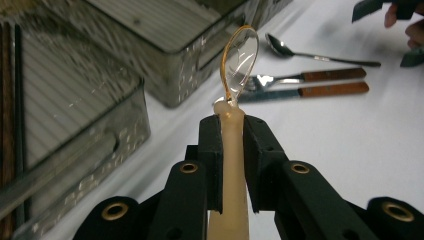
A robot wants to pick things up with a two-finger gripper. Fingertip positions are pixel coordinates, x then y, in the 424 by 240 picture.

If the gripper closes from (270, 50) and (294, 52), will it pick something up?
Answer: No

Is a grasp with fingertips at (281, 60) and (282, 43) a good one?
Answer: Yes

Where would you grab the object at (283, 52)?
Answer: [[273, 63], [282, 36]]

